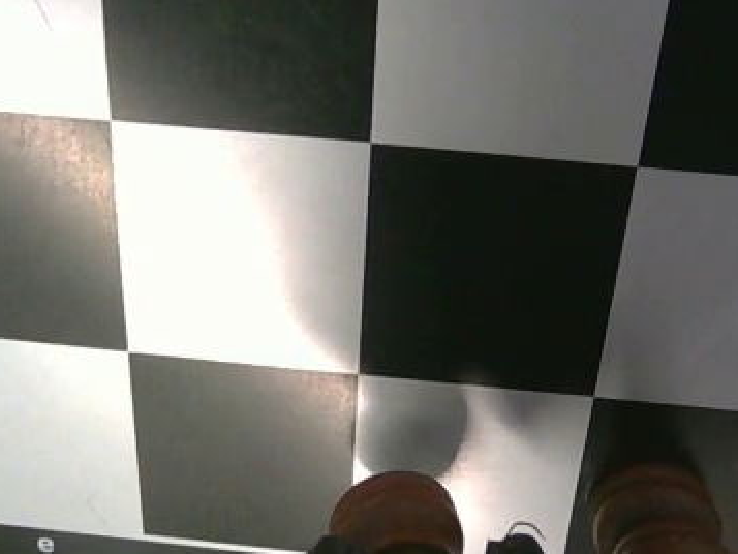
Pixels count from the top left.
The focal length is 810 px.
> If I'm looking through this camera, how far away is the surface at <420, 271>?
Close to 10.2 cm.
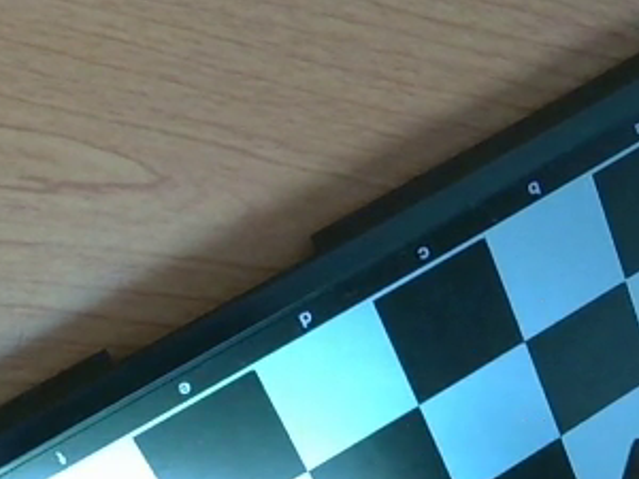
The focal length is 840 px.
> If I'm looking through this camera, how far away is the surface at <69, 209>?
Close to 18.3 cm.
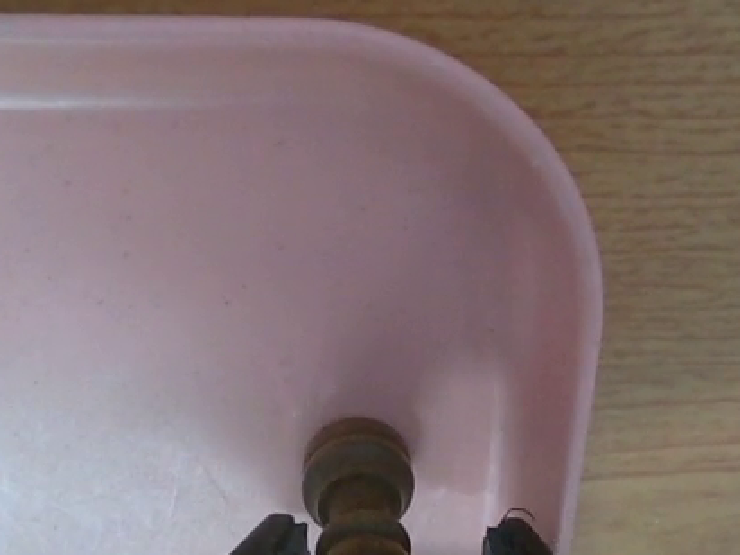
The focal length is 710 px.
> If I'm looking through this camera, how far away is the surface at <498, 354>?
Close to 9.6 cm.
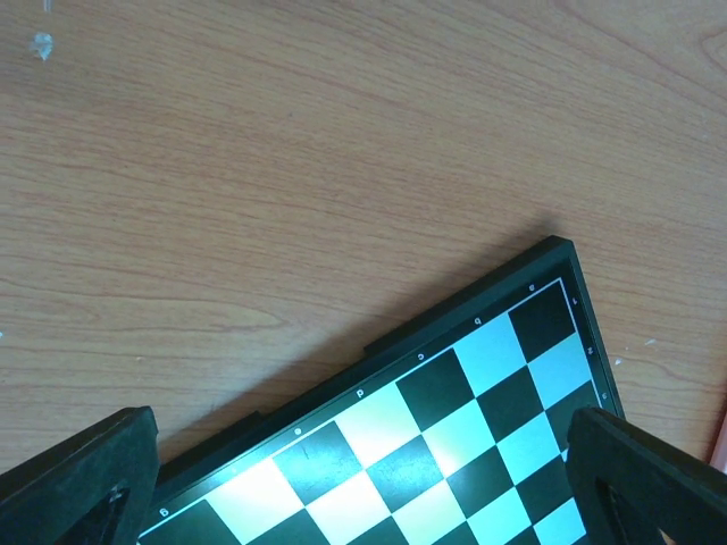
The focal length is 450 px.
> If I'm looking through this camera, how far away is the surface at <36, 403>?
Close to 17.5 cm.
